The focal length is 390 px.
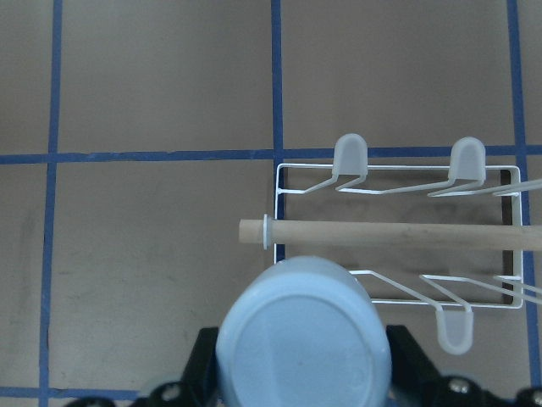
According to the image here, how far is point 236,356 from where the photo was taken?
132mm

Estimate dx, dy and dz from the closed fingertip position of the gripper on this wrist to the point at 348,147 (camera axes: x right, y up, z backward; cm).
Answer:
(3.3, 9.1, -7.5)

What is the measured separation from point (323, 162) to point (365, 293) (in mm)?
259

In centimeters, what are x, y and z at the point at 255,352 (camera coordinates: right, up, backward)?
(-0.6, -5.0, -13.2)

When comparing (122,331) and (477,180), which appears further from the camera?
(122,331)

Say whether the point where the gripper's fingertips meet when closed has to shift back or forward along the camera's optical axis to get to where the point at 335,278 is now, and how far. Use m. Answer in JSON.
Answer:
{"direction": "back", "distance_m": 0.023}

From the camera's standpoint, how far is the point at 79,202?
1.344ft

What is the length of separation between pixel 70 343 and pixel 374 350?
0.372m

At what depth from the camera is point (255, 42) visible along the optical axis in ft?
1.344

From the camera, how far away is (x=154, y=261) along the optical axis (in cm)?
40.0

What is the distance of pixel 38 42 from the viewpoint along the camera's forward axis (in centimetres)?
42.6

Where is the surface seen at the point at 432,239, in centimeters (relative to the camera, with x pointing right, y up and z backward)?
(8.5, -1.9, -21.1)

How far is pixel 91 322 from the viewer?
1.310 feet

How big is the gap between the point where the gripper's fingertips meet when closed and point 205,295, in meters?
0.249

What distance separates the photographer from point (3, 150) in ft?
1.375

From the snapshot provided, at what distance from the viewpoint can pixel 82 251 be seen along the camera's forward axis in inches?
15.97

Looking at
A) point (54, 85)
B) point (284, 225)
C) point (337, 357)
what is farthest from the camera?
point (54, 85)

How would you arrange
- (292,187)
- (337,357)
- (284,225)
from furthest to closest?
(292,187) > (284,225) > (337,357)

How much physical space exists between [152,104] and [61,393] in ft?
1.009

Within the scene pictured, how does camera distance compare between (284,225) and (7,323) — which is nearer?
(284,225)

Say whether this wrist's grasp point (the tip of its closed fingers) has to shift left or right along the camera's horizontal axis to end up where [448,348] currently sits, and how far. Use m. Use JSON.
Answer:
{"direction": "right", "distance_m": 0.088}

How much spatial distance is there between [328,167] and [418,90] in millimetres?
120

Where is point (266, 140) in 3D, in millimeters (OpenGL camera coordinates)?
(-7, 64, -401)

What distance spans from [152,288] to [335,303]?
1.007 ft

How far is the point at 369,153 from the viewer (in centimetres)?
39.3

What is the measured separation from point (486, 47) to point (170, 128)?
33.0cm
